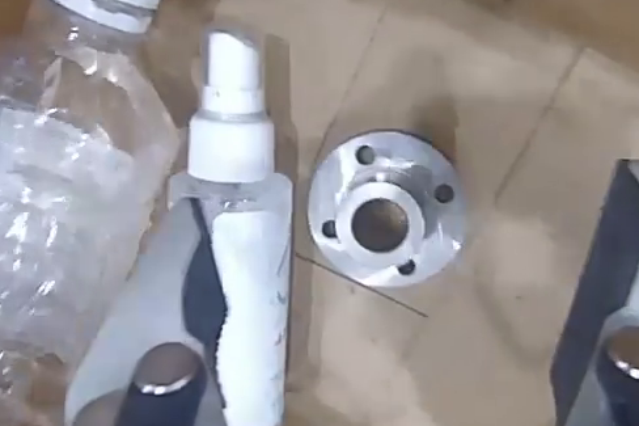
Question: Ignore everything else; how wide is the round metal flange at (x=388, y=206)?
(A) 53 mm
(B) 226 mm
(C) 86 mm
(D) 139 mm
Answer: A

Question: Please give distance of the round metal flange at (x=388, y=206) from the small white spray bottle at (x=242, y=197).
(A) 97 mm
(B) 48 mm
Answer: B

